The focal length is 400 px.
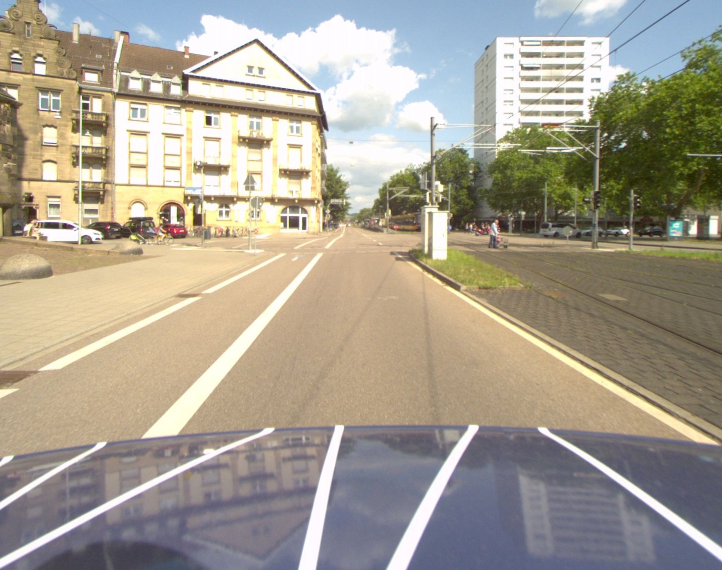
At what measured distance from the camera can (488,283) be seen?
32.6ft

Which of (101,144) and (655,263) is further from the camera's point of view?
(101,144)

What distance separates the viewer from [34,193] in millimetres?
37044

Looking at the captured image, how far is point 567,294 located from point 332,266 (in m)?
8.62

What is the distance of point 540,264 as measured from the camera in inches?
614

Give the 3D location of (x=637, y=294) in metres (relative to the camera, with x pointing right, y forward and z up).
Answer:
(6.14, 9.31, -0.14)

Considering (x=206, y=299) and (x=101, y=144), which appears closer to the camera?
(x=206, y=299)

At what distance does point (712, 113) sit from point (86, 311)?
45.9 meters

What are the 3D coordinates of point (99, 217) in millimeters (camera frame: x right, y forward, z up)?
(-27744, 39940, 7170)

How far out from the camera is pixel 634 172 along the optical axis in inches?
1843

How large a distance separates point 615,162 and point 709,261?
30.7 m

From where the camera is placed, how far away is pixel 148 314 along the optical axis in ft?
26.0

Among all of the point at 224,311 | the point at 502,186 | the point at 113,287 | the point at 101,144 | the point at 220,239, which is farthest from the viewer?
the point at 502,186

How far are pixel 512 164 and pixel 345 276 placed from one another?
70484mm

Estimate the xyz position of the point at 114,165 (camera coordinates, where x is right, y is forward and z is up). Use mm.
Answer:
(-26461, 39629, 12770)

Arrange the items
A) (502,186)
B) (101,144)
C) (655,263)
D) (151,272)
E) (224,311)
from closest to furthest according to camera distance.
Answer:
(224,311) → (151,272) → (655,263) → (101,144) → (502,186)

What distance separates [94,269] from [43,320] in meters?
7.38

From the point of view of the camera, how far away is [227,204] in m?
45.7

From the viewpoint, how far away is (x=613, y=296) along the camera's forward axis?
888cm

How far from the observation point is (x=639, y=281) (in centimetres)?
1119

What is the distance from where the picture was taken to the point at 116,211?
133 feet

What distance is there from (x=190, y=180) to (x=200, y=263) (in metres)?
31.9

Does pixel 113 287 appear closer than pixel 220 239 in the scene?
Yes
